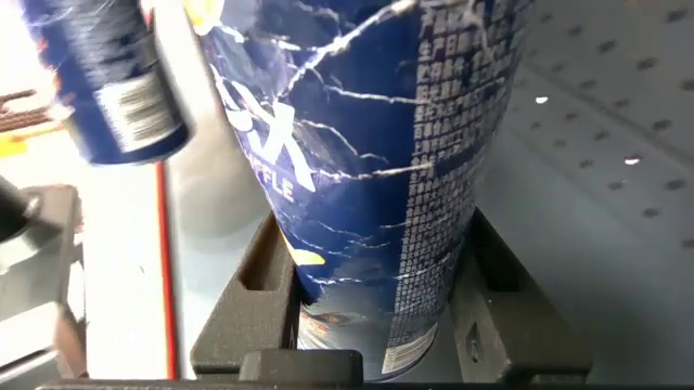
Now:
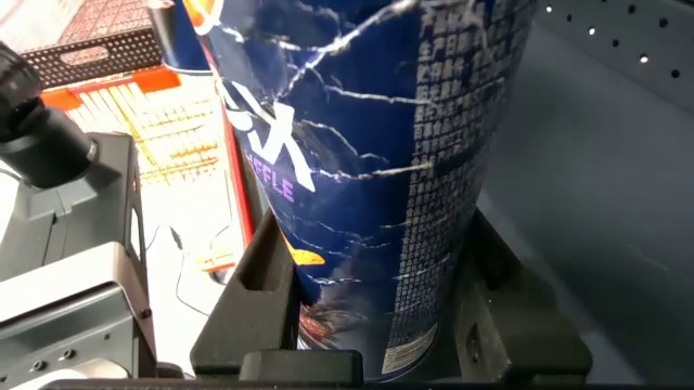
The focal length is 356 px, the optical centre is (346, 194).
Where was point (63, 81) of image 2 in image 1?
[6, 128]
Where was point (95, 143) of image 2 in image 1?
[38, 196]
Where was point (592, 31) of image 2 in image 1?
hidden
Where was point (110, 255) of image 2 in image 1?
[46, 318]
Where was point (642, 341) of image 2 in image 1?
out of view
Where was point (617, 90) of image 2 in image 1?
[520, 148]
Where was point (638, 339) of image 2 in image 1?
out of view
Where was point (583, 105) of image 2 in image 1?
[491, 163]
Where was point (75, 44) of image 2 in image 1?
[17, 92]
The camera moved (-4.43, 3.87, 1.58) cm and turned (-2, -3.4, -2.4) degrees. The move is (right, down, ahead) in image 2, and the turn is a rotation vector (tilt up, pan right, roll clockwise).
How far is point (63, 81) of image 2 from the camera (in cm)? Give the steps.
Same point in image 1: (6, 128)
Lens distortion: small
Without the rotation = (6, 128) rotated by (2, 3.4, 2.4) degrees = (45, 106)
Disparity in y = 106 - 81 = 25 px
Pixels from centre = 106 - 194 = -88 px
Depth = (focal length × move down - pixels from centre × move ahead) / disparity = (356 × 3.87 - (-88) × 1.58) / 25 = (1377.72 - (-139.04)) / 25 = 1516.76 / 25 = 60.7 cm
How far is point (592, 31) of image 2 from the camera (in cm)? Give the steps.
Same point in image 1: hidden, so can't triangulate
Depth by eye ≈ 29.2 cm
